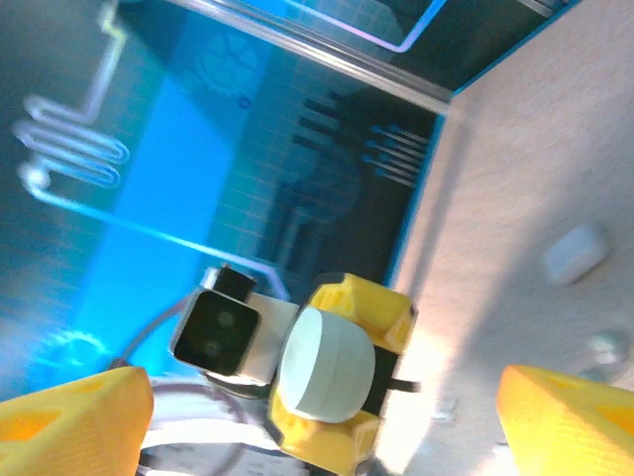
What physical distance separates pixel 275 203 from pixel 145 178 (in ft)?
0.90

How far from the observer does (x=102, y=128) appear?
0.79 meters

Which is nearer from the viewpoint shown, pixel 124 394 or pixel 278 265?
pixel 124 394

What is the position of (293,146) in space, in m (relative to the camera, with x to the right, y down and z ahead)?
(-0.055, -0.212, 0.858)

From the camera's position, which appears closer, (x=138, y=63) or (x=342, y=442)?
(x=342, y=442)

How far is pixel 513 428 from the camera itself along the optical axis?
0.286ft

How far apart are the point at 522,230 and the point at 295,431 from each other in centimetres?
42.1

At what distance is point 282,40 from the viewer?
84.6 centimetres

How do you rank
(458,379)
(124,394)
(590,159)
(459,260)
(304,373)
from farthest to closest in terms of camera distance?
(459,260)
(458,379)
(590,159)
(304,373)
(124,394)

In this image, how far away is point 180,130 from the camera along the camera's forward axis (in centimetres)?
81.5

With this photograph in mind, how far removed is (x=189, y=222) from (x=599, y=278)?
70.5 centimetres

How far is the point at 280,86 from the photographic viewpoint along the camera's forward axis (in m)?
0.86

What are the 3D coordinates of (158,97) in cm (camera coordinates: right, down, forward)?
(-33.4, -30.3, 80.8)

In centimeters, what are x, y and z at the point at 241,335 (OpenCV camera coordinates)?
(-4.4, 5.3, 22.1)

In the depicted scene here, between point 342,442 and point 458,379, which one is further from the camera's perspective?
point 458,379

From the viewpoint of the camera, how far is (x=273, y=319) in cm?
24.3

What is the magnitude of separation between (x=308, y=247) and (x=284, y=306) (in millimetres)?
608

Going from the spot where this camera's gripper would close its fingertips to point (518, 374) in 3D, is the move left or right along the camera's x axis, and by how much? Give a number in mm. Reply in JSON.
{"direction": "right", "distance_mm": 43}

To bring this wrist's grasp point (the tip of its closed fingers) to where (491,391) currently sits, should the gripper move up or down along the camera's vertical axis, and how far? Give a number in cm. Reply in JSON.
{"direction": "down", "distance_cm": 13.4}

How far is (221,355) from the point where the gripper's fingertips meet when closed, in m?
0.14

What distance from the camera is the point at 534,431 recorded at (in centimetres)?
7.9

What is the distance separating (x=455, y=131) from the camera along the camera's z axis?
0.78 metres

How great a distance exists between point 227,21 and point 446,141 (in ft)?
1.76

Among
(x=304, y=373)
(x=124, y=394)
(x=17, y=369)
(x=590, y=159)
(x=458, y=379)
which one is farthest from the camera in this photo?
(x=17, y=369)

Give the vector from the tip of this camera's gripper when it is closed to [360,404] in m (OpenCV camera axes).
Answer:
(0.014, 0.025, 0.050)

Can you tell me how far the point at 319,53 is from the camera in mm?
851

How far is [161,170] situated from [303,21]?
43.4cm
